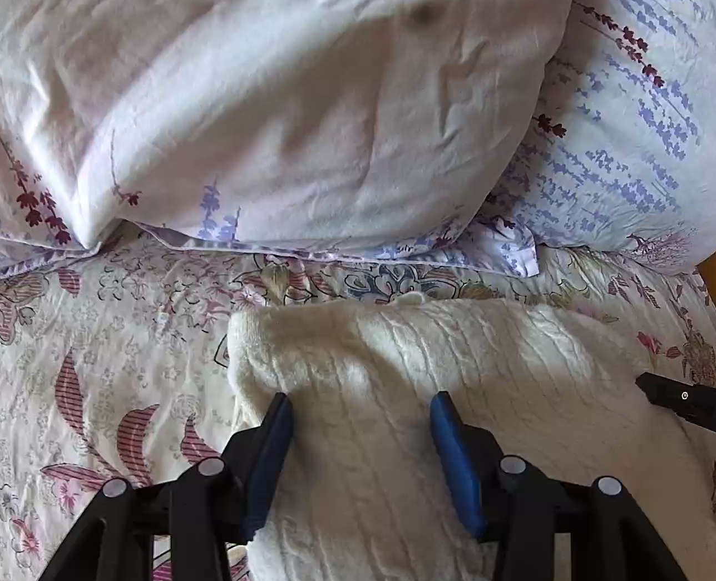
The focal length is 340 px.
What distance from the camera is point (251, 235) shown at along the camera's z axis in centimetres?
14.4

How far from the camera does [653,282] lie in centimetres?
27.6

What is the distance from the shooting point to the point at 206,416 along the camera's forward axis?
0.123 meters

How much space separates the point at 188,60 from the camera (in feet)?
0.243

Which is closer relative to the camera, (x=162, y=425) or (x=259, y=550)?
(x=259, y=550)

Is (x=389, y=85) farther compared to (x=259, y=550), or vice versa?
(x=389, y=85)

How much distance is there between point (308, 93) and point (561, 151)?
6.52 inches

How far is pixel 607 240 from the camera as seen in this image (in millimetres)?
228

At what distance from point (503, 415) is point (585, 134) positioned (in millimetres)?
175

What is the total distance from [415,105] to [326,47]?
4.0 centimetres

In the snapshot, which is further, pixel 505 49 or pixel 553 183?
pixel 553 183

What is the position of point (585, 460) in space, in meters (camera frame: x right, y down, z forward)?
(0.094, 0.068, 0.104)

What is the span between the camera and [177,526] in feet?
0.167

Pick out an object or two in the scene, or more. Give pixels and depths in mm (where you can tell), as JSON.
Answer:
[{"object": "cream cable-knit sweater", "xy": [420, 400]}, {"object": "floral bedspread", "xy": [59, 372]}, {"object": "pillows", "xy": [253, 94], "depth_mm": 86}]

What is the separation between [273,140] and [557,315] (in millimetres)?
163

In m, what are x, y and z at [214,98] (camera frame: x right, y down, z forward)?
(-0.042, -0.057, 0.082)

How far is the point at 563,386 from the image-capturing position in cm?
13.5

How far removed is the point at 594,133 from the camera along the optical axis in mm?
160
